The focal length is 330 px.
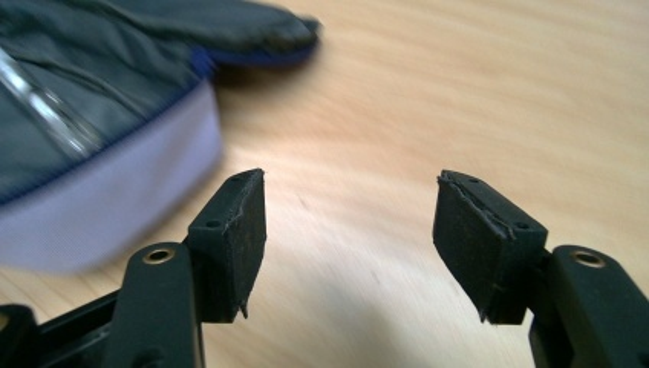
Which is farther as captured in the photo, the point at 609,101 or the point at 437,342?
the point at 609,101

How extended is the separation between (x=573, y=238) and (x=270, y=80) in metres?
0.184

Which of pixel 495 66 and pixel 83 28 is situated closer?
pixel 83 28

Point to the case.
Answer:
(92, 146)

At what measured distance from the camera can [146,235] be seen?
147 mm

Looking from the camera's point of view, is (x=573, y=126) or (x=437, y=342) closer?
(x=437, y=342)

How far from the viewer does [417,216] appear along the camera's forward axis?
0.518 feet

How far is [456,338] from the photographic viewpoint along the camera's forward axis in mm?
128

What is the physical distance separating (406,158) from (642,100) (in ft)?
0.559

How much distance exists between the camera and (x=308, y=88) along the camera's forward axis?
0.207 m

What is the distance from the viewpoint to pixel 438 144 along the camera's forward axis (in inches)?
7.27

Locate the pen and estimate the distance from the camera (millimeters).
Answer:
(46, 106), 178 millimeters

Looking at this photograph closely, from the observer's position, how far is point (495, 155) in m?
0.182

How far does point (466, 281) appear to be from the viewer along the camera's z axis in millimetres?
84

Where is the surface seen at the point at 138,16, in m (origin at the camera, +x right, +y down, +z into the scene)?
(-0.097, -0.088, 0.173)

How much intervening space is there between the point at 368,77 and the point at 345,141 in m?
0.059

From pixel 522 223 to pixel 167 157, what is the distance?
0.411 feet

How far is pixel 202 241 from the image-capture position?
7.0 centimetres

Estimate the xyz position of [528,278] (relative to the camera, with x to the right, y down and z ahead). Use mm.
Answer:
(45, 21, 72)
